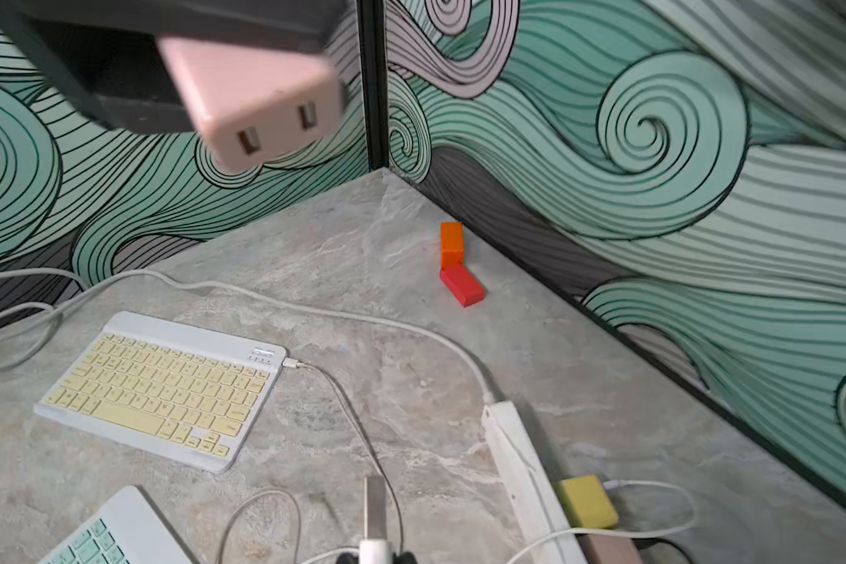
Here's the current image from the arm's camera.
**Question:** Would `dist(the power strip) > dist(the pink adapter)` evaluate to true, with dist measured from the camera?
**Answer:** Yes

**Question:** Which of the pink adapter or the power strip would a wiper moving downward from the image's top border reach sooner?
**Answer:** The pink adapter

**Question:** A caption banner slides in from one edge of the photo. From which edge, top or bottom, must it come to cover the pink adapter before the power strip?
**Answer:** Top

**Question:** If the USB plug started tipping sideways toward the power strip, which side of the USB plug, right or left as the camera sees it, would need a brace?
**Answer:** Right

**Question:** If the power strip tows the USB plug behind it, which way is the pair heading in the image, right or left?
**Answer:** Right

